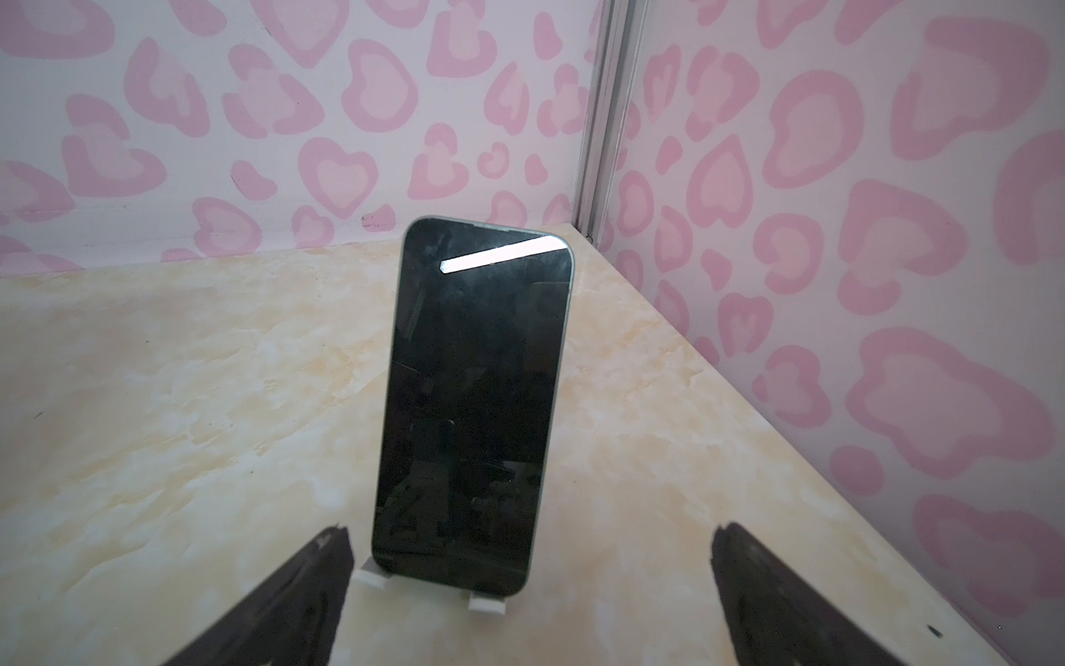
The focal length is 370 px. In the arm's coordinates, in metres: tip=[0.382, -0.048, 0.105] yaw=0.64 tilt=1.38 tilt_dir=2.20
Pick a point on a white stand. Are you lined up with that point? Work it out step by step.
White stand: at (490, 604)
Spot straight below the gripper: (511, 663)
Offset right in the picture ≈ -0.010 m
Offset up in the picture ≈ 0.015 m
Picture right, in the arm's axes = (cos(yaw), sin(yaw)) = (cos(0.64), sin(0.64)) = (0.802, 0.597)
Picture up, in the arm's axes = (-sin(yaw), cos(yaw)) = (-0.597, 0.802)
Move = offset right × picture right + offset up × picture up = -0.010 × (0.802, 0.597) + 0.015 × (-0.597, 0.802) = (-0.017, 0.006) m
Target = tip + move = (0.382, -0.048) + (-0.017, 0.006) = (0.365, -0.042) m
Distance to move = √((-0.017)² + 0.006²) = 0.018 m
Lined up (within 0.02 m)? 0.018 < 0.02, so yes
